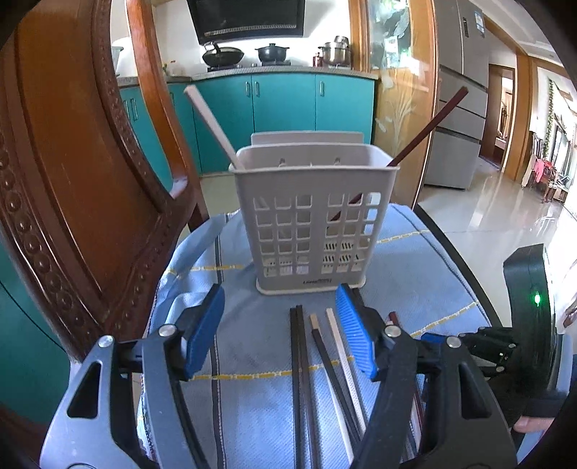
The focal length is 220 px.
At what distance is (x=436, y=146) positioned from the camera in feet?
4.176

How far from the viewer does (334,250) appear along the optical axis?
0.225 metres

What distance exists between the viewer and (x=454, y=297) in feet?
0.736

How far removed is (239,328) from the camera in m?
0.223

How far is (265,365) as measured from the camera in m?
0.191

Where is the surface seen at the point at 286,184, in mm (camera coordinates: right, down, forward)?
(6, -39, 175)

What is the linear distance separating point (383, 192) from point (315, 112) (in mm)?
1420

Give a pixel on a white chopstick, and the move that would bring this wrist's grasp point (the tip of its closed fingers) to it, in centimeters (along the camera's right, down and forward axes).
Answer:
(213,126), offset (-4.5, -10.9, 0.7)

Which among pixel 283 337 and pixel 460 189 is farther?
pixel 460 189

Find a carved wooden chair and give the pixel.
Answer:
(72, 180)

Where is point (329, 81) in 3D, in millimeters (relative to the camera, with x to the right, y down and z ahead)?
(334, -1011, 1205)

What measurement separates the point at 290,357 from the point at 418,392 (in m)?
0.142

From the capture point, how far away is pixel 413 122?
0.918m

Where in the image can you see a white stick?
(343, 354)

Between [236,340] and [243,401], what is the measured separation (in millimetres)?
68

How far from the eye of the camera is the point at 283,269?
242mm

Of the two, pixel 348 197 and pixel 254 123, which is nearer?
pixel 348 197

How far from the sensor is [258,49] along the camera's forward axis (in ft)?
4.076

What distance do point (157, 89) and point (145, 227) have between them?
0.645 ft

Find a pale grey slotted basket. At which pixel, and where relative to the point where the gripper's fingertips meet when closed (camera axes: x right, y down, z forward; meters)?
(314,217), offset (0.032, -0.050, 0.067)

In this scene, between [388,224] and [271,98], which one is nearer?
[388,224]
